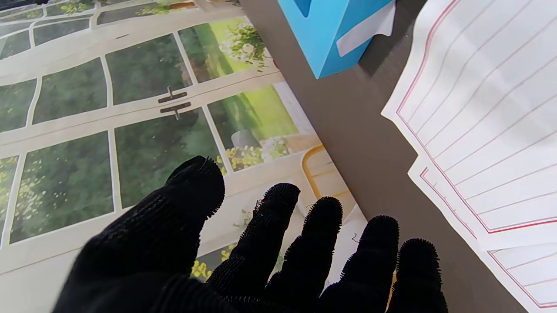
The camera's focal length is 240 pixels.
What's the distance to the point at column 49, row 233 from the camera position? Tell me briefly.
The distance from the camera to the point at column 49, row 233 is 15.5 inches.
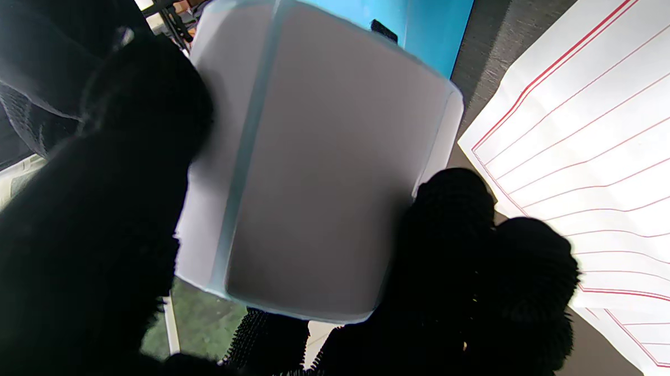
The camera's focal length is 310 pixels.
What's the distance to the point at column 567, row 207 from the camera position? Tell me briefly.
The distance from the camera to the point at column 567, row 207 is 8.2 inches.
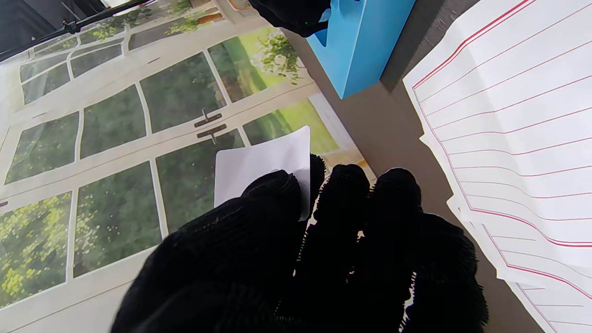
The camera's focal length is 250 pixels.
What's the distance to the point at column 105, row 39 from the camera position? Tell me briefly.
The distance from the camera to the point at column 105, row 39 is 28.6 inches.
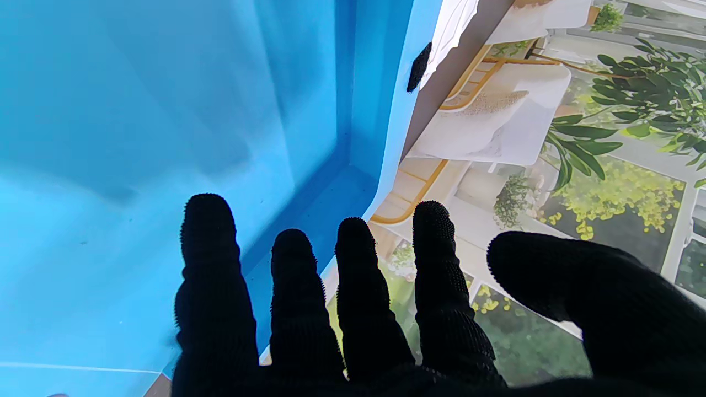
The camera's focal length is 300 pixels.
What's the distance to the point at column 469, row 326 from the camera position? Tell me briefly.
The distance from the camera to the point at column 469, row 326 is 3.7 inches.
